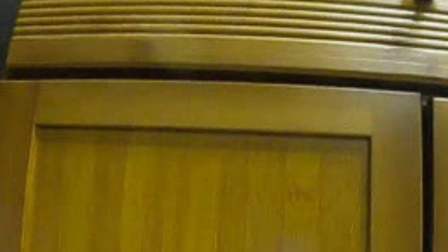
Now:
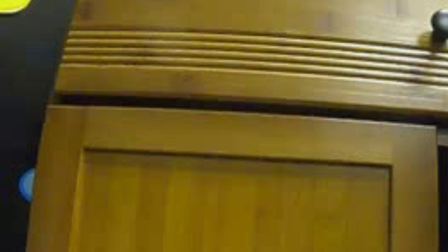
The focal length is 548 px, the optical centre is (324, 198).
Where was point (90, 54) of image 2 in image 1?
[43, 23]
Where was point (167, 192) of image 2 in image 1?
[124, 171]
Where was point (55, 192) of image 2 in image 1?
[6, 174]
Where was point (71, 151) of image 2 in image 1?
[22, 129]
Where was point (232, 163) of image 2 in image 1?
[194, 137]
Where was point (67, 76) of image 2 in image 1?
[19, 48]
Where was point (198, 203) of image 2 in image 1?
[157, 181]
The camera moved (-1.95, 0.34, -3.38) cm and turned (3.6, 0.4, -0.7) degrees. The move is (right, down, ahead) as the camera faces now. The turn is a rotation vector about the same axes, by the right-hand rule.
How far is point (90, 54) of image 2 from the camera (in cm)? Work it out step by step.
Match in image 1: (43, 23)
Lens distortion: too large to triangulate
Estimated depth ≈ 36.5 cm
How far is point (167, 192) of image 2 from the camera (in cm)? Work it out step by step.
Match in image 1: (124, 171)
Lens distortion: too large to triangulate
Estimated depth ≈ 35.1 cm
